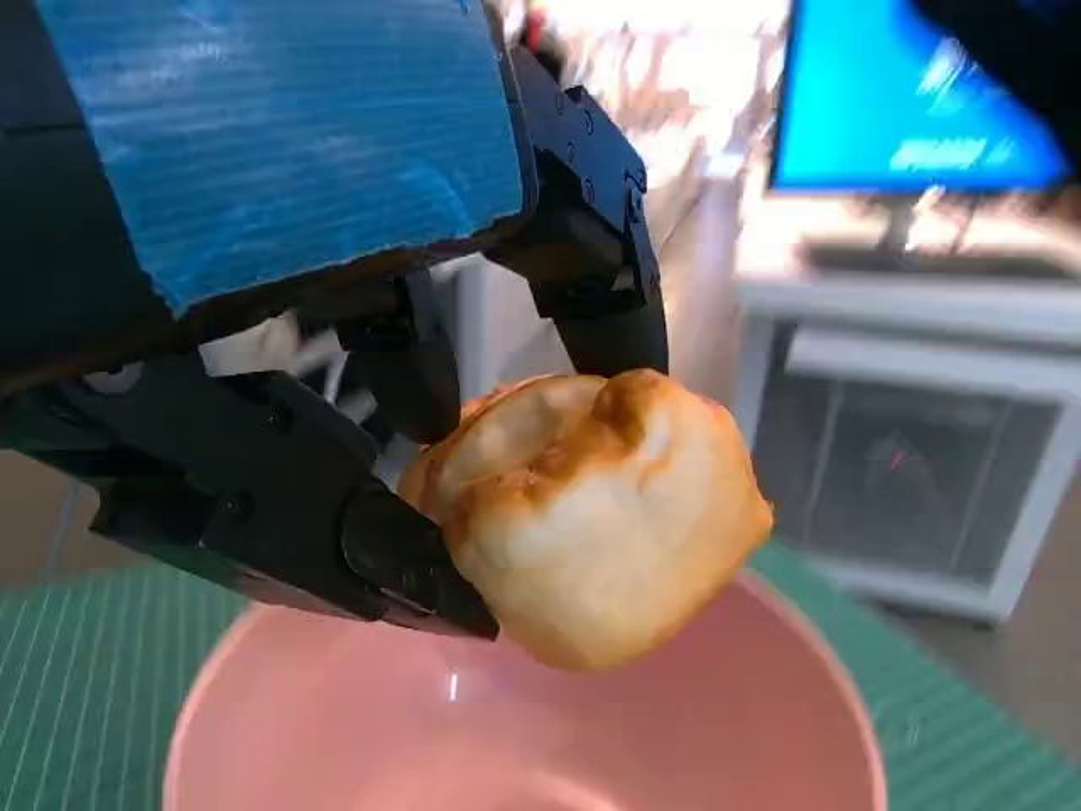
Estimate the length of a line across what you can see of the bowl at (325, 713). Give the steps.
Real span ≈ 19.7 cm
Edges: (191, 692), (855, 692)
Span in the image = 855 - 191 = 664 px
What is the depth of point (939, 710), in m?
0.317
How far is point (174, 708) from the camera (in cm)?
29.9
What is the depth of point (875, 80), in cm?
86.6
